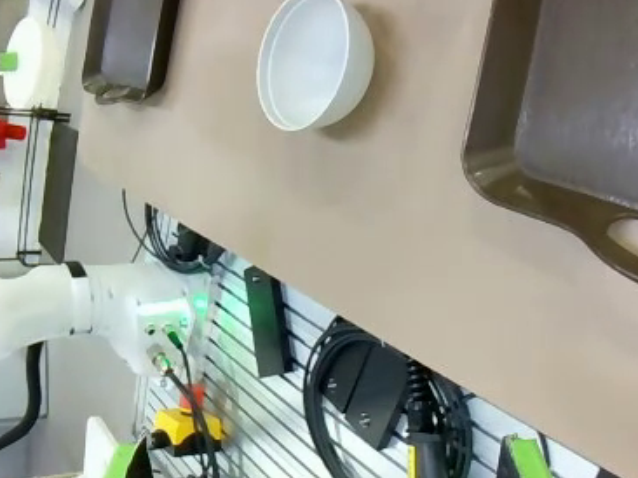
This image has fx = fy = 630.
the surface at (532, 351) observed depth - 0.366 m
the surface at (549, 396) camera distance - 0.353 m
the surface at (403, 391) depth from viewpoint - 0.622 m
